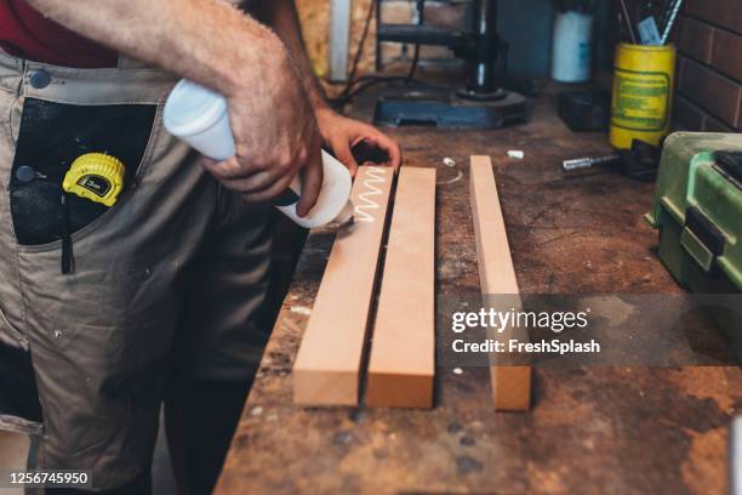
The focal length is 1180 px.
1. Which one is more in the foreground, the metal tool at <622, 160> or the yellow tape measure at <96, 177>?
The nearer one is the yellow tape measure.
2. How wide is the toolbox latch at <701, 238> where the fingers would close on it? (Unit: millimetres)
The toolbox latch at <701, 238>: about 40 millimetres.
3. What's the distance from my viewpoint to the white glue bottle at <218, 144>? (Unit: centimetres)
About 111.8 centimetres.
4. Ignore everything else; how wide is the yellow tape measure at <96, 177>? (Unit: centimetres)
It's about 6.4 centimetres across.
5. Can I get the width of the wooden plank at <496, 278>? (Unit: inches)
Just about 1.4 inches.
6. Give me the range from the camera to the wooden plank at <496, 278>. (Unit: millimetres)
Roughly 1169 millimetres.
